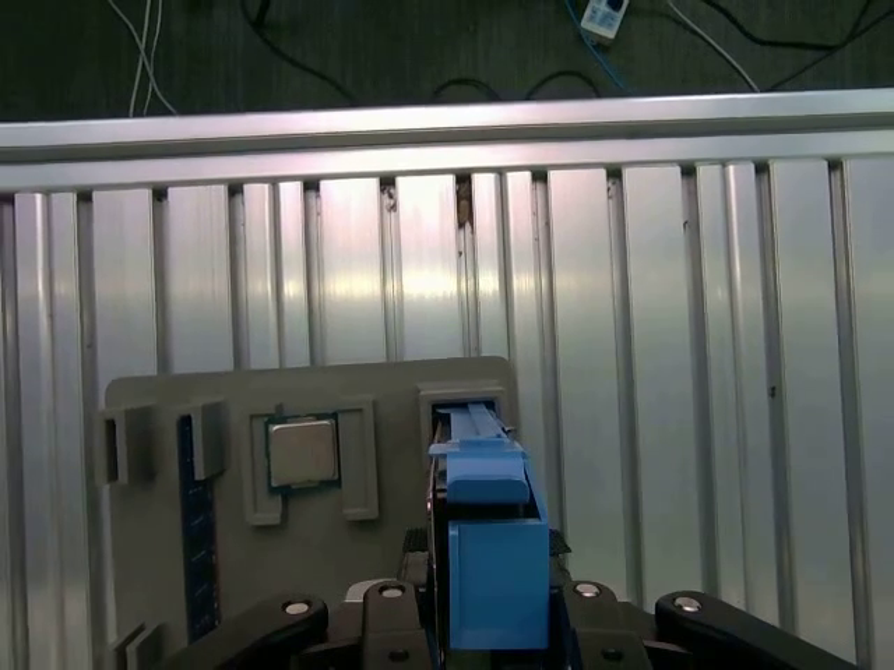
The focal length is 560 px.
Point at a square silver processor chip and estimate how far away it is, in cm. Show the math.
Position in the image: (302, 443)
Edges: (301, 419), (304, 486)
Span in pixels = √((304 - 301)² + (486 - 419)²) = 67 px
True span ≈ 3.3 cm
Distance = focal length × true span / span in pixels = 560 × 3.3 / 67 = 27.6 cm
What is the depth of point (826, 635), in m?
0.29
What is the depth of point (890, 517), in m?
0.29
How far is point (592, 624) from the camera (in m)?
0.10
